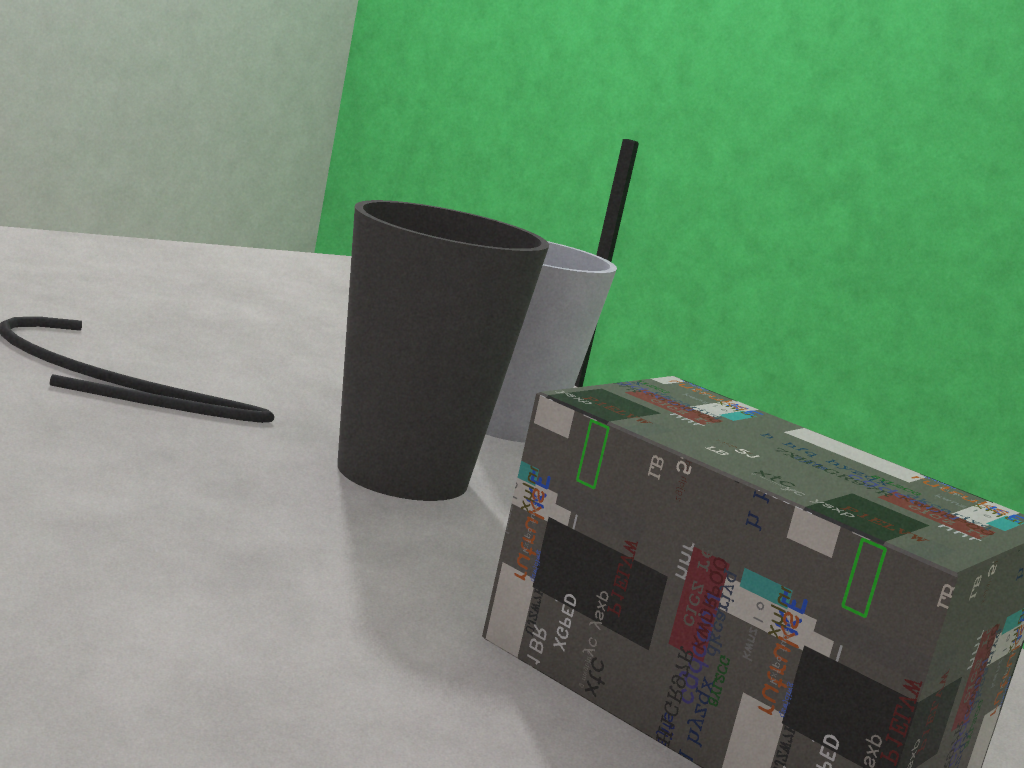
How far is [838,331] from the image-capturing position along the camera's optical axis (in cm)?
303.3

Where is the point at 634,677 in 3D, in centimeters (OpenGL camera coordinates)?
(3.4, -8.1, -38.4)

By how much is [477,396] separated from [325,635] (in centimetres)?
13.8

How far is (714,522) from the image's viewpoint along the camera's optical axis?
364mm

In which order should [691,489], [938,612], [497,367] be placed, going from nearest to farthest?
1. [938,612]
2. [691,489]
3. [497,367]

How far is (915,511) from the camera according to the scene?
363 millimetres

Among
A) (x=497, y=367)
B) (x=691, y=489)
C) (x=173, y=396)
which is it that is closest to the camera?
(x=691, y=489)

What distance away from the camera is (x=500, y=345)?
51.0 centimetres

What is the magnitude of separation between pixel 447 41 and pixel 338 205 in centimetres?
60.7

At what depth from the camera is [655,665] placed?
379 mm

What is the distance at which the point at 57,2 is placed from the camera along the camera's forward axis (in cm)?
324.9

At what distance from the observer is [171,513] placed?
1.513 ft

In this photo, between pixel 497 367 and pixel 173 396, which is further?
pixel 173 396

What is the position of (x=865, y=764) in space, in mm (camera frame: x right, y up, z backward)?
(87, -93, -341)

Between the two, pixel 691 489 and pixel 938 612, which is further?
pixel 691 489

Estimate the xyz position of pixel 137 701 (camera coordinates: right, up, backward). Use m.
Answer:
(-0.093, -0.079, -0.346)

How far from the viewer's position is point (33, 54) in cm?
324.7

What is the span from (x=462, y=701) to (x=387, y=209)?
22.3 cm

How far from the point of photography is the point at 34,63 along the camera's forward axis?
10.682ft

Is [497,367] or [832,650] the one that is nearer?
[832,650]

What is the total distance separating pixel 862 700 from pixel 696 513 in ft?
0.207

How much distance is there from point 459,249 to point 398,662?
15.5 cm

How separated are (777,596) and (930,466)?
269.2cm
